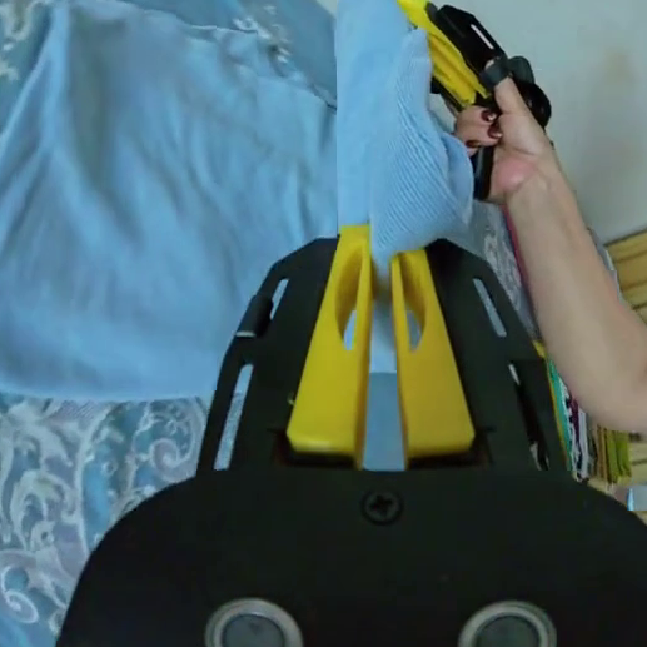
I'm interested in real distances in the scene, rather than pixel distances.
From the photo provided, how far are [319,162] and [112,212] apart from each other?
369 mm

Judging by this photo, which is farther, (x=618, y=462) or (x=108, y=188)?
(x=618, y=462)

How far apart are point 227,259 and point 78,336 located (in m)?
0.20

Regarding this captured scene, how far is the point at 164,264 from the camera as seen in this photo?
0.38 meters

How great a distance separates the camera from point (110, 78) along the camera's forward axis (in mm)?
333

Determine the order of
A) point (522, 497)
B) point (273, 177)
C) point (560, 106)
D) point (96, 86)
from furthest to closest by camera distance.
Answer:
1. point (560, 106)
2. point (273, 177)
3. point (96, 86)
4. point (522, 497)

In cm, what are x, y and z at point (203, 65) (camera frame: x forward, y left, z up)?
(43.3, 20.6, 38.1)

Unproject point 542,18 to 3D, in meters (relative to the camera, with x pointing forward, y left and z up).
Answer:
(0.580, -0.589, 0.822)

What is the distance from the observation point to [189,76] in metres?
0.42

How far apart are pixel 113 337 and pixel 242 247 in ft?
0.65

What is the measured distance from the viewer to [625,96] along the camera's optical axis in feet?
2.51

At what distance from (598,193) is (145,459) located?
2.08 metres

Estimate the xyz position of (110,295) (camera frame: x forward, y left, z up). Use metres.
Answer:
(0.340, 0.226, 0.018)

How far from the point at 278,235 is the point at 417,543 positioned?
479mm

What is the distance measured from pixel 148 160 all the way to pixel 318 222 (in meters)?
0.28

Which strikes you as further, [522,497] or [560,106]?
[560,106]

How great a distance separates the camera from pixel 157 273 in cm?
37.2

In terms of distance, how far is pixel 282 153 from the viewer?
0.52 meters

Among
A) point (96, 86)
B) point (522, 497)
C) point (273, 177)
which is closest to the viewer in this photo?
point (522, 497)

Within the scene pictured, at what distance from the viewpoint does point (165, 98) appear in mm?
393

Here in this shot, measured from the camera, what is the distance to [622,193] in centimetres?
134.7

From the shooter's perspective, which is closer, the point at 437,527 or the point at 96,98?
the point at 437,527

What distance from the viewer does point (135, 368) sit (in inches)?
14.04
